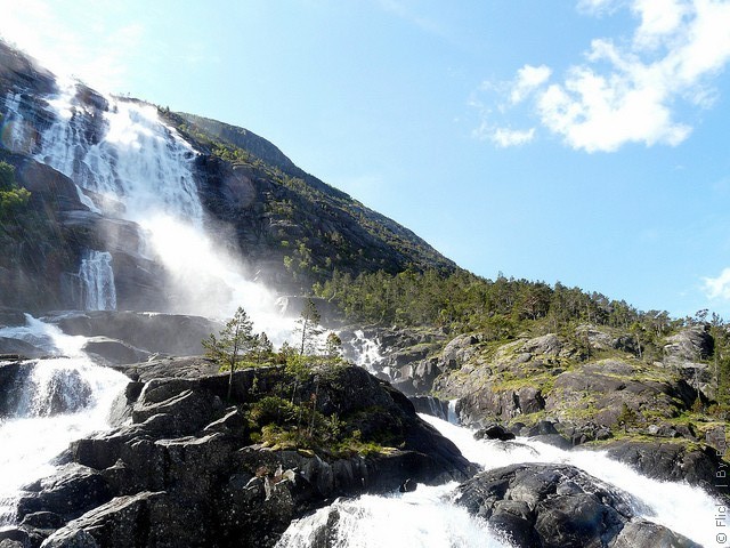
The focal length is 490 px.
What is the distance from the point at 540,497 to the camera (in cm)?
3709

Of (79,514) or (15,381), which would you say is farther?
(15,381)

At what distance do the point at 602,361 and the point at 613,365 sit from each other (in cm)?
238

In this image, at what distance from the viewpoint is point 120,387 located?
167 ft

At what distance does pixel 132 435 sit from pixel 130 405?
8956 mm

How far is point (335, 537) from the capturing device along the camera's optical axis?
30.9 metres

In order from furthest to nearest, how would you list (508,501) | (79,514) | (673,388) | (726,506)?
(673,388) > (726,506) > (508,501) > (79,514)

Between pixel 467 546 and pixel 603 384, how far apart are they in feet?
157

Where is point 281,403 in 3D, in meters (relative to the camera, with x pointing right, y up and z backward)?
(-7.43, -11.47, -43.03)

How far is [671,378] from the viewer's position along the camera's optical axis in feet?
232

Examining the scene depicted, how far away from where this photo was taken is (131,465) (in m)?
34.0

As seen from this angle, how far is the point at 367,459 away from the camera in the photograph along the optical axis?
40.9 m

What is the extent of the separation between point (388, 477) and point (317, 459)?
7.66 metres

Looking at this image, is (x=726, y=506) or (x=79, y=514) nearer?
(x=79, y=514)

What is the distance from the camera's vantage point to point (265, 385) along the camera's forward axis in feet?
151

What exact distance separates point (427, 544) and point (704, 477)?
3499cm

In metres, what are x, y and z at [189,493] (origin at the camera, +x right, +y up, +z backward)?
(-12.09, -15.16, -33.53)

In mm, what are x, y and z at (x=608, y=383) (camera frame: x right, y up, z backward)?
(35192, -15742, -70188)

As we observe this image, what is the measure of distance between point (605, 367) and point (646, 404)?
38.6 feet

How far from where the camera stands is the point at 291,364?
45625 millimetres

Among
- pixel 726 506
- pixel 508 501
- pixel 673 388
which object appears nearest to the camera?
pixel 508 501

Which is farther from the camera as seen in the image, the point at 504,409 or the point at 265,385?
the point at 504,409

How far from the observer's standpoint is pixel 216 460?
35375 mm
